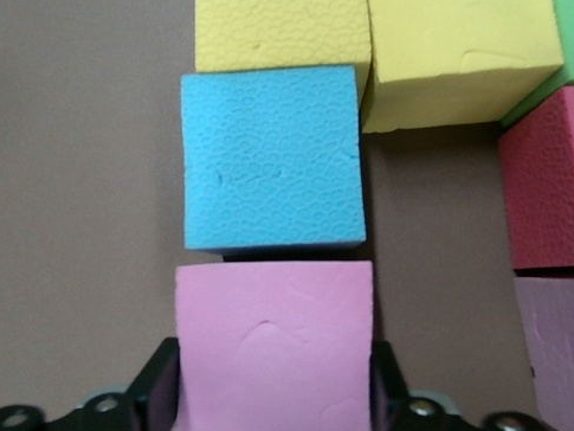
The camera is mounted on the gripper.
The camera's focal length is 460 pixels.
camera distance: the small matte pink foam cube near (275, 365) less than the spot at (68, 410)? (Y/N)
=> Y.
Checking: how far is the spot at (8, 51) from my camera right now in meters?
=> ~0.229 meters.
Which one is deeper in the image, the spot at (425, 173) or the spot at (219, 207)?
=> The spot at (425, 173).
